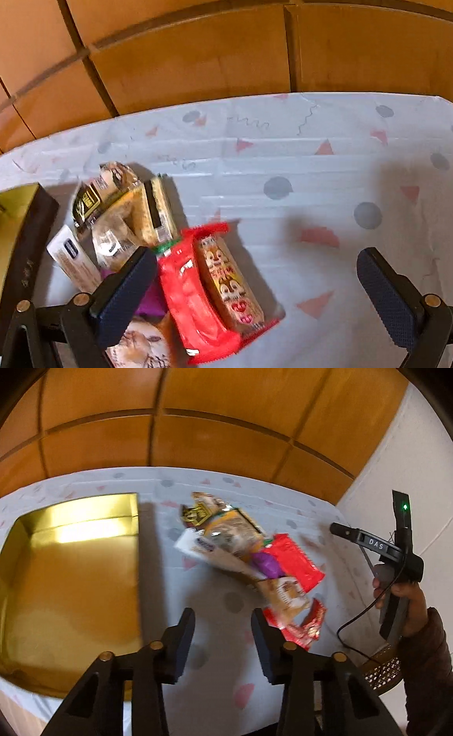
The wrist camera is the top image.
- What's the range from the camera to the beige packet at x=145, y=354? Reply in plain English.
- The estimated depth of the beige packet at x=145, y=354 from the camera is 15.5 cm.
- What's the range from the camera to the red packet at x=187, y=296? Reply in plain English.
- The z-distance from the camera to the red packet at x=187, y=296 is 18.6 cm.
- Compare the chipmunk-printed pack at x=230, y=288 with the patterned tablecloth at x=336, y=159: which one is closer to the camera? Reply in plain English.
- In the depth comparison of the chipmunk-printed pack at x=230, y=288 and the patterned tablecloth at x=336, y=159, the closer one is the chipmunk-printed pack.
- What is the true 3D distance from the red packet at x=187, y=296 to the surface at x=425, y=91? Reply in plain English.
- The 3D distance between the red packet at x=187, y=296 and the surface at x=425, y=91 comes to 49.8 cm.
- Find the real distance, not the image one, between the patterned tablecloth at x=336, y=159 and the beige packet at x=145, y=354. Reply in plain English.
- Straight-line distance, the patterned tablecloth at x=336, y=159 to the beige packet at x=145, y=354: 28.6 cm.
- how far the chipmunk-printed pack at x=230, y=288 from the surface at x=267, y=134
Reply in plain English.
- Straight-line distance, the chipmunk-printed pack at x=230, y=288 to the surface at x=267, y=134: 20.9 cm.
- Distance between the surface at x=85, y=287 and the surface at x=147, y=141 please
Reply in plain English.
- The surface at x=85, y=287 and the surface at x=147, y=141 sit about 24.1 cm from each other.
- What distance is the surface at x=85, y=287 from the camera at? Reply in plain English.
- In this image, the depth of the surface at x=85, y=287 is roughly 21.3 cm.
